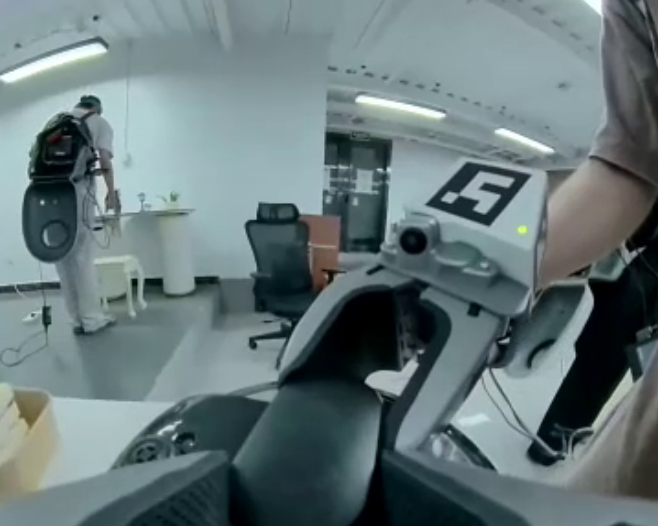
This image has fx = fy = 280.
<question>I need to know: is point column 184, row 325 nearer the camera than point column 435, row 336 is? (Y/N)</question>
<answer>N.</answer>
<question>Check whether the distance from the camera to point column 134, row 253 is below 90 cm. (Y/N)</question>
<answer>N.</answer>
<question>Say the depth of point column 138, row 226.</question>
<answer>About 220 cm from the camera.</answer>
<question>Could you estimate how far point column 329, row 219 is from the camera?</question>
<answer>Roughly 273 cm from the viewpoint.</answer>
